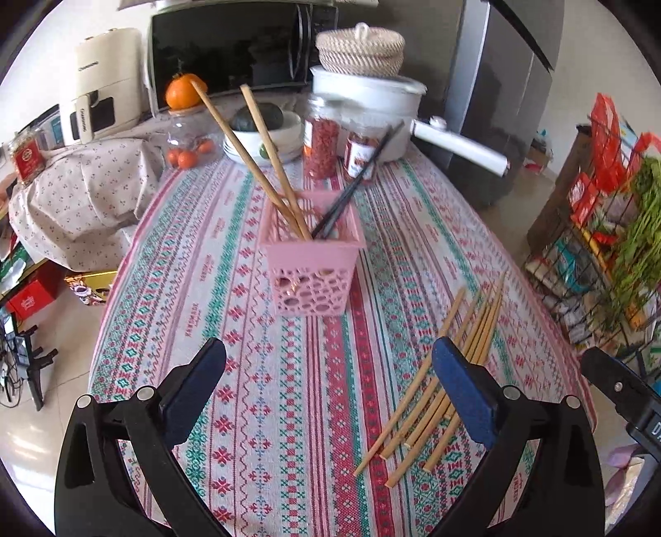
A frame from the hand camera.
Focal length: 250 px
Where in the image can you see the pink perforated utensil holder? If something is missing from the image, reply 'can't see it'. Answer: <312, 264>
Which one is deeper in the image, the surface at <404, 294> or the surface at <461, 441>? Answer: surface at <404, 294>
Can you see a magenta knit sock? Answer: no
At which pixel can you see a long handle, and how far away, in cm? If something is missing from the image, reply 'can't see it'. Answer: <468, 148>, 39.8 centimetres
